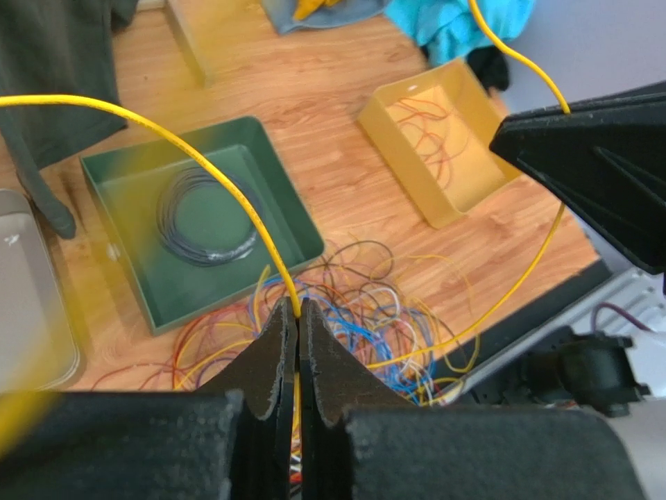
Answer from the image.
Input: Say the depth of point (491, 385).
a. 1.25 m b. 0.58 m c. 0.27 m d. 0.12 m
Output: b
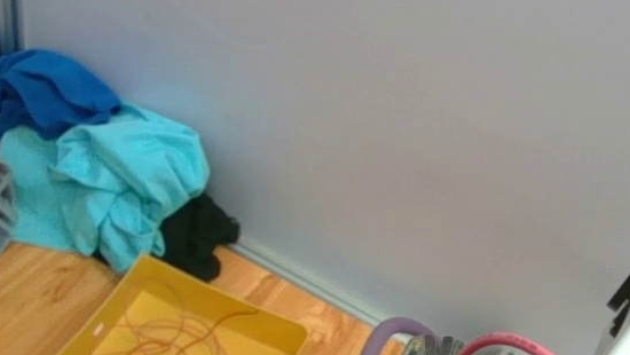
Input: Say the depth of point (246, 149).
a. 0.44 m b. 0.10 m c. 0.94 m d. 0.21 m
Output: c
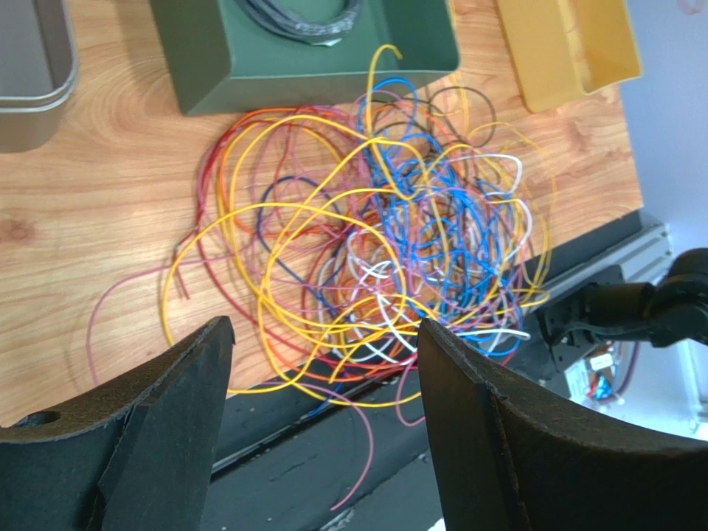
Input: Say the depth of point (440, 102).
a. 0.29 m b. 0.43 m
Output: b
